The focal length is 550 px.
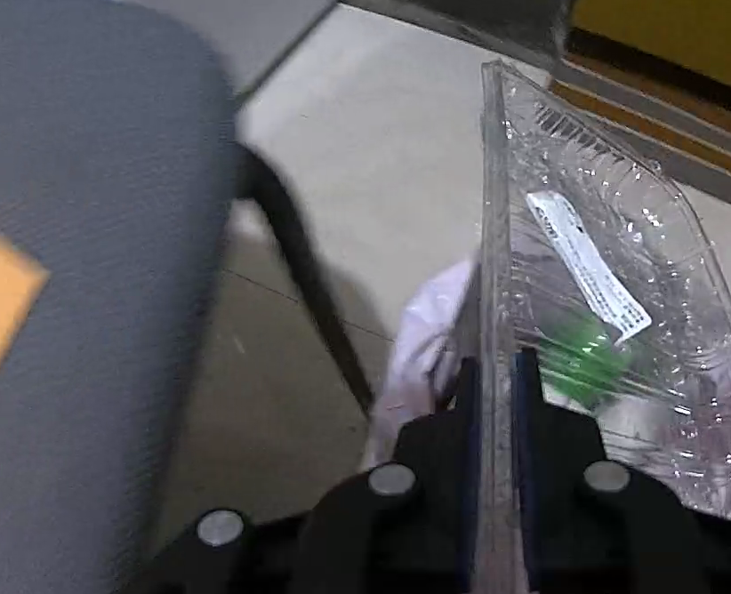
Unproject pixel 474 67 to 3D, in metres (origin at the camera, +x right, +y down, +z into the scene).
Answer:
(0.182, -0.406, 0.896)

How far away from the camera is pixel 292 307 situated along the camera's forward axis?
67.0 cm

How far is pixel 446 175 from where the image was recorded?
0.772 metres

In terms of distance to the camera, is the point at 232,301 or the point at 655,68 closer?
the point at 232,301

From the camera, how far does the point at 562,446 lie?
8.9 cm

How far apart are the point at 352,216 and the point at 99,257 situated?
1.969 feet

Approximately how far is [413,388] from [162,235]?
0.661 feet

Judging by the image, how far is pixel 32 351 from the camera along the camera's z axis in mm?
129

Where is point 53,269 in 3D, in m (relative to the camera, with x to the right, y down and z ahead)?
(-0.091, -0.005, 0.140)

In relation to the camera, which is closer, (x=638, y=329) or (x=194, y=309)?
(x=194, y=309)

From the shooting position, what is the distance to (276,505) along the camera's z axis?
55.8 centimetres

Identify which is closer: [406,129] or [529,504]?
[529,504]

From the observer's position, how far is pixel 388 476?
0.084 metres

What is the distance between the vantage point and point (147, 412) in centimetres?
13.7

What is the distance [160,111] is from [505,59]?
0.888m

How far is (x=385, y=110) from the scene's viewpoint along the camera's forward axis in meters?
0.831

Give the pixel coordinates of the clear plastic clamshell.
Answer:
(612,300)

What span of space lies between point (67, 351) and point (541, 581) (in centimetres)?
12.4
